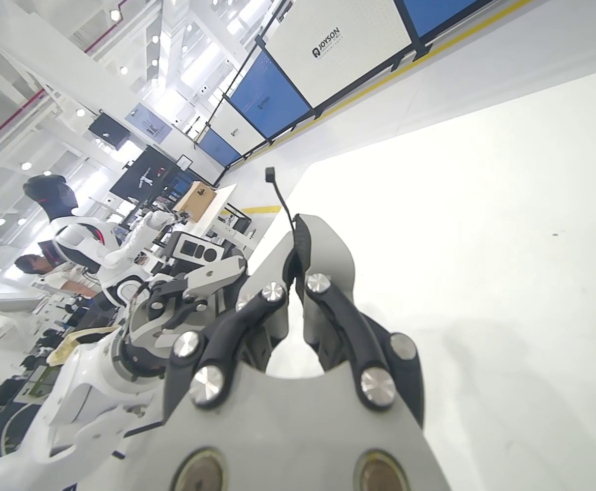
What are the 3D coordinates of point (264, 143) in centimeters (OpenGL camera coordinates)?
(-56.2, 179.9, -376.6)

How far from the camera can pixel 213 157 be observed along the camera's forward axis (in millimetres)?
4847

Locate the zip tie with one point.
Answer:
[280, 197]

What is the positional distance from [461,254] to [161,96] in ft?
20.831

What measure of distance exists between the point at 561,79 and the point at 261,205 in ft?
7.409

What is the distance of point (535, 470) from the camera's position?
0.154 metres

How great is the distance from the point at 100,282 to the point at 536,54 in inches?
109.84

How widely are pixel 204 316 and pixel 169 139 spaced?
547.6cm

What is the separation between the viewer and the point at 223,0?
4089 mm

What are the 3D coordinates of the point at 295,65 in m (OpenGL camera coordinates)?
(-0.015, 2.101, -2.445)

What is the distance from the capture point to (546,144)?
0.809 feet

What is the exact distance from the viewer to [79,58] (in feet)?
11.985

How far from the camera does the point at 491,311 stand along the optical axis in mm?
212

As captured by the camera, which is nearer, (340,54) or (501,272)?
(501,272)

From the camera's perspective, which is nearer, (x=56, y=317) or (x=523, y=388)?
(x=523, y=388)

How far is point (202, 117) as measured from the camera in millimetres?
4768

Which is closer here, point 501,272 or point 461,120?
point 501,272

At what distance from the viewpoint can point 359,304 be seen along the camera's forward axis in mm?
316
